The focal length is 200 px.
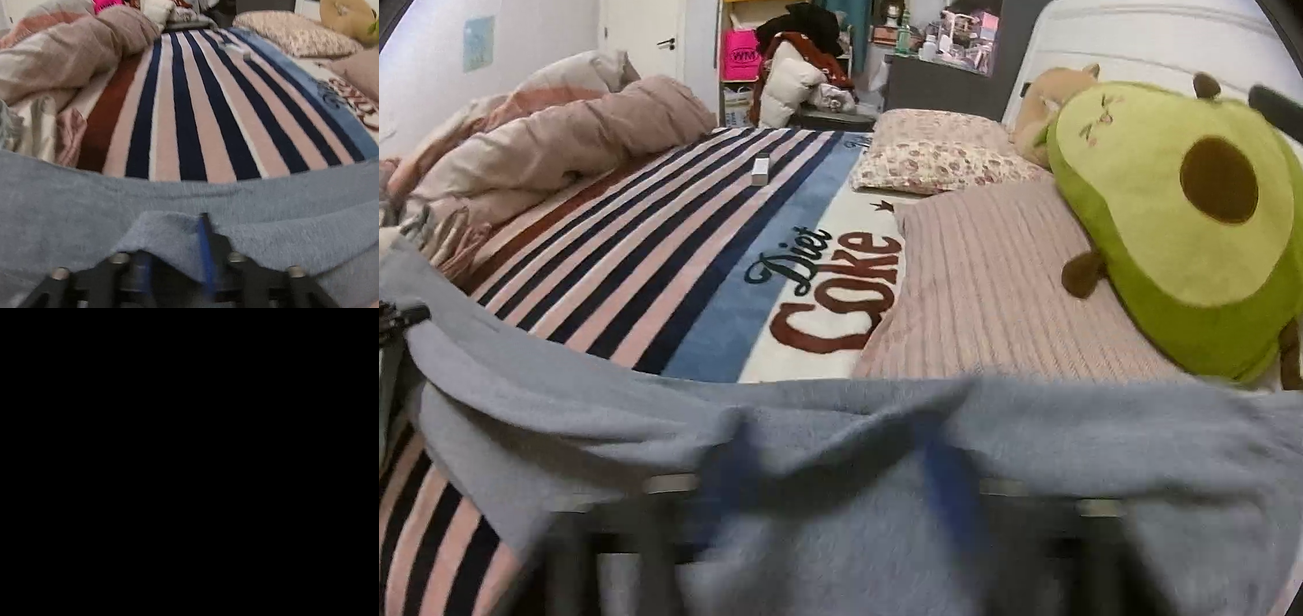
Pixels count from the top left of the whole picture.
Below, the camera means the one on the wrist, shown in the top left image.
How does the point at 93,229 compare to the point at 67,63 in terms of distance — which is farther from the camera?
the point at 67,63

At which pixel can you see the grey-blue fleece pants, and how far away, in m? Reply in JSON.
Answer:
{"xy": [47, 209], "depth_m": 0.132}

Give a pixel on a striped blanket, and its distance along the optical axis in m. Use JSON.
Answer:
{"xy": [196, 103], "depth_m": 0.371}

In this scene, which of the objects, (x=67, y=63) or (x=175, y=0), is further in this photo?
(x=175, y=0)

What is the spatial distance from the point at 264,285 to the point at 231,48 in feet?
2.145

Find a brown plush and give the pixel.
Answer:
[345, 13]

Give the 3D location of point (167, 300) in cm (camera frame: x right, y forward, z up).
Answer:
(-1.5, 11.9, -10.6)

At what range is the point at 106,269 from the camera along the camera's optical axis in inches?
2.65

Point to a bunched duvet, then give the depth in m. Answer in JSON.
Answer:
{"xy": [40, 53], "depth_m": 0.306}

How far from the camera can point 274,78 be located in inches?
17.26

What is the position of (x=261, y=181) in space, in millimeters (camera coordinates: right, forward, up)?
(84, 222, -30)

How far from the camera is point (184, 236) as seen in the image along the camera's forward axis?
125 mm

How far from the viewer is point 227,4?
3.686ft

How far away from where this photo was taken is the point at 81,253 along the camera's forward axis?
0.128 m

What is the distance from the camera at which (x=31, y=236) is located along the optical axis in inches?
4.35

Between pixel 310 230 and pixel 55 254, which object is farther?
pixel 310 230

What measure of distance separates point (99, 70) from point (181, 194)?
1.559 ft

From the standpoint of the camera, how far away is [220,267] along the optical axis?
76 millimetres

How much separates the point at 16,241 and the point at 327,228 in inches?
10.76

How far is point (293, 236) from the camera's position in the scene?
146 millimetres

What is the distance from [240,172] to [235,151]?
3.8 cm
